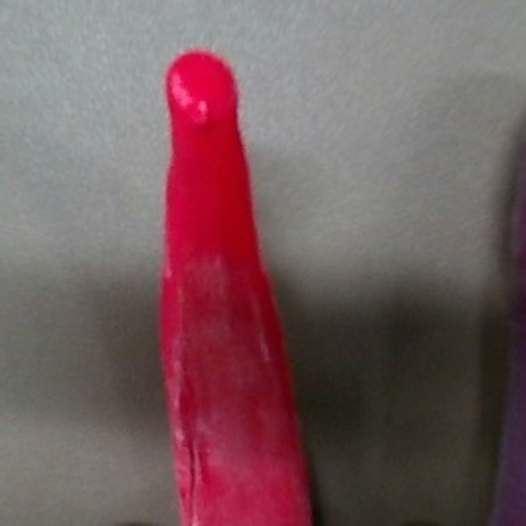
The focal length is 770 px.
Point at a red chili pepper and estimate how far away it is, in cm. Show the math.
Pixel: (232, 408)
Endpoints: (171, 414), (293, 400)
Size in pixels = sqrt((293 - 171)**2 + (414 - 400)**2) = 123 px
Real size ~ 2.4 cm
Distance = focal length * real size / size in pixels = 770 * 2.4 / 123 = 15.0 cm
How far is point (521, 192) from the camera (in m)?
0.15
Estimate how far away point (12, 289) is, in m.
0.16
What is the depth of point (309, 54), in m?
0.15
